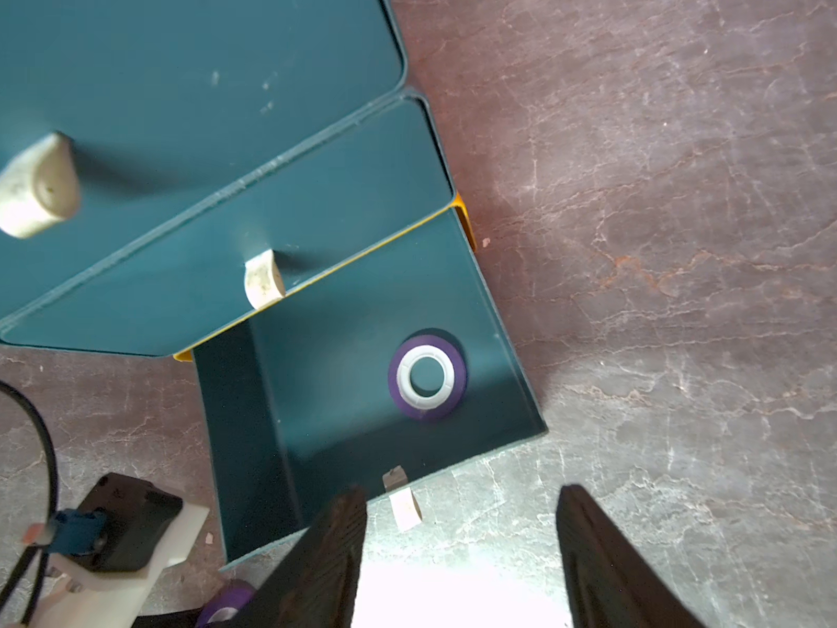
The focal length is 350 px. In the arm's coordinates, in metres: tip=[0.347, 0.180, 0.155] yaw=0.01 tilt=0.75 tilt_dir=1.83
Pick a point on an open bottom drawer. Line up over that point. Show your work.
Open bottom drawer: at (314, 424)
Where the gripper would land: (505, 449)
Offset right in the picture ≈ -0.137 m
Offset up in the picture ≈ 0.012 m
Picture right, in the arm's axes = (cos(yaw), sin(yaw)) = (cos(0.01), sin(0.01)) = (1.000, 0.010)
Picture up, in the arm's axes = (-sin(yaw), cos(yaw)) = (-0.010, 1.000)
Move = offset right · picture right + offset up · picture up = -0.137 · (1.000, 0.010) + 0.012 · (-0.010, 1.000) = (-0.137, 0.011) m
Target = tip + move = (0.347, 0.180) + (-0.137, 0.011) = (0.210, 0.191) m
Distance to move = √((-0.137)² + 0.011²) = 0.137 m
Lined up before moving (within 0.02 m)? 0.137 ≥ 0.02, so no
